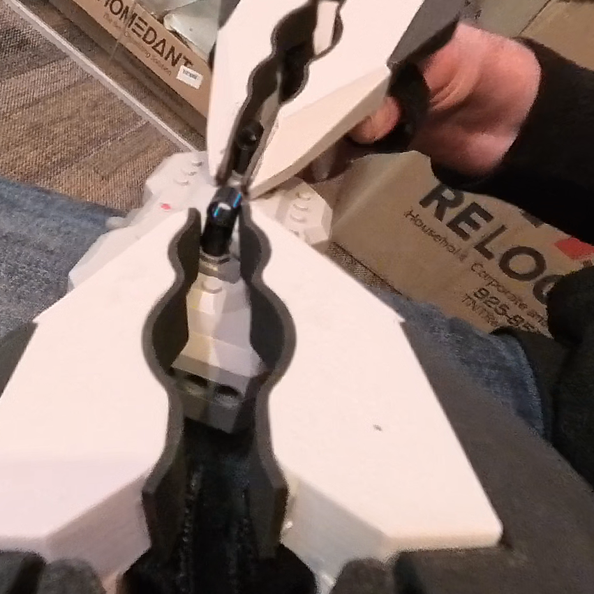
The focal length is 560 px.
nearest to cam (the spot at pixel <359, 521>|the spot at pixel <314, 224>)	The spot at pixel <359, 521>
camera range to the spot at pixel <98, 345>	3 in
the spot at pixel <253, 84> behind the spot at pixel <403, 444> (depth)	4 in
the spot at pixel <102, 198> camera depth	44 in
